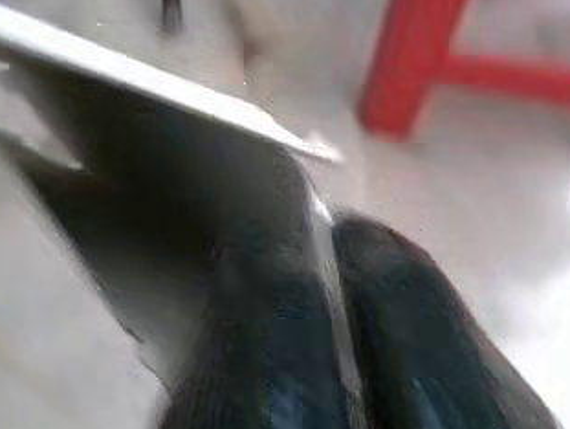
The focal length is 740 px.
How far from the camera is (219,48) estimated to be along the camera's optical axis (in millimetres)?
875

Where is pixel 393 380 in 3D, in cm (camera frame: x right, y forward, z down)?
(0.9, 6.1, 1.4)

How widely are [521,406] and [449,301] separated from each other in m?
0.01

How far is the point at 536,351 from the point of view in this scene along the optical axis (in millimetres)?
748

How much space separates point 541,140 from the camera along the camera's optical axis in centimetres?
85.2

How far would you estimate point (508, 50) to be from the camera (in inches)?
34.65

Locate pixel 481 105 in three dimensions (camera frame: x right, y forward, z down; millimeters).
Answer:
(218, 864, -120)

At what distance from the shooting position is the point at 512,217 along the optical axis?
821 millimetres

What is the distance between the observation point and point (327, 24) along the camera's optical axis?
88.6 cm

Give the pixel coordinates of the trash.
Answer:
[87, 125]

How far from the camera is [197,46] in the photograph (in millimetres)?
876

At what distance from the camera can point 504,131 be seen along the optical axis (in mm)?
857

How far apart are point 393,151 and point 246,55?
0.660 ft
